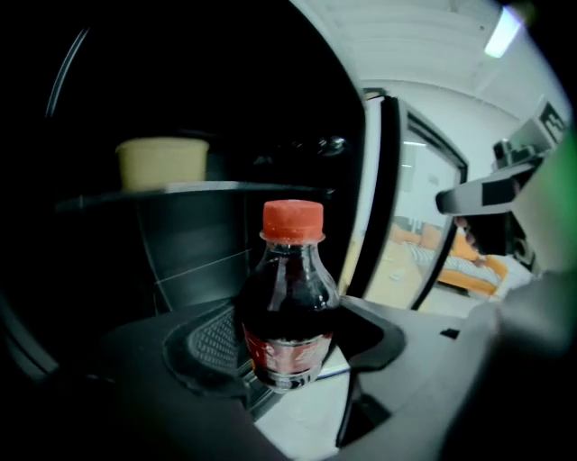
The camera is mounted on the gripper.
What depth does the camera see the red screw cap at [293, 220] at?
The red screw cap at [293, 220] sits 3.1 in from the camera.

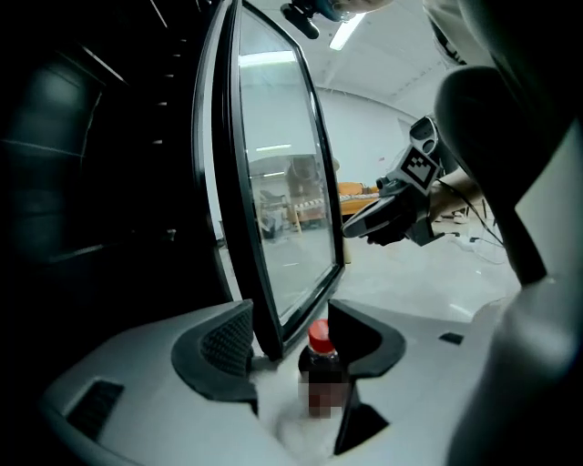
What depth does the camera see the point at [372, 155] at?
The point at [372, 155] sits 90.0 in from the camera.

